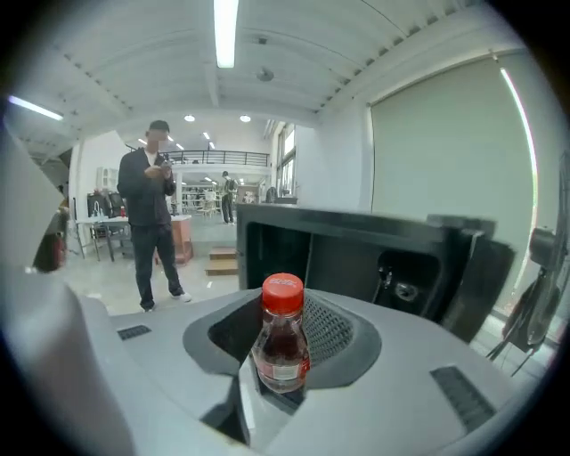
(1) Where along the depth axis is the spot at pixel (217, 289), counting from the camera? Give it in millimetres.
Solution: roughly 1447 mm
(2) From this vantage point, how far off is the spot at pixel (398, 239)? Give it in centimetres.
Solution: roughly 12.1 cm
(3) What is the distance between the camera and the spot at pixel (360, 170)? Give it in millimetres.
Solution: roughly 1592 mm
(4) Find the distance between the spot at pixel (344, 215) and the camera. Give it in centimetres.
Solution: roughly 15.8 cm
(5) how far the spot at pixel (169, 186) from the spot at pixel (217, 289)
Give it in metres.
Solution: roughly 1.244 m
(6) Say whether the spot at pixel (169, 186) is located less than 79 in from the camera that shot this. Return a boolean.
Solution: true
